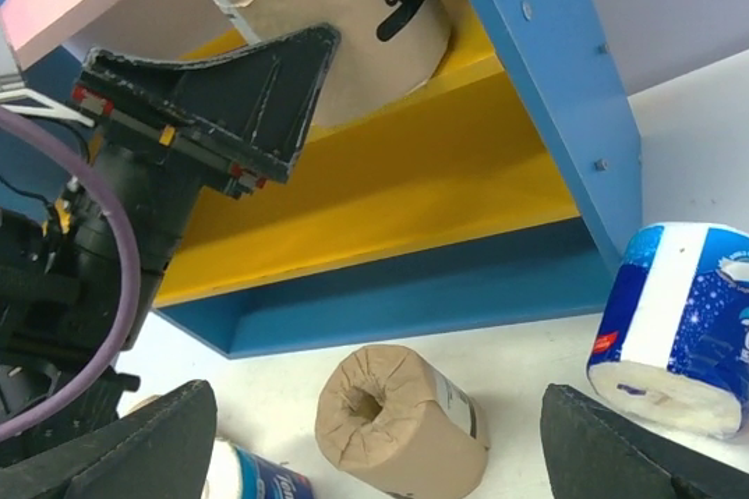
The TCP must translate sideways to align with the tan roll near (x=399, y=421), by 1.1cm to the right.
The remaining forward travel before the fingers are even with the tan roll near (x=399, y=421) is 14.5cm.
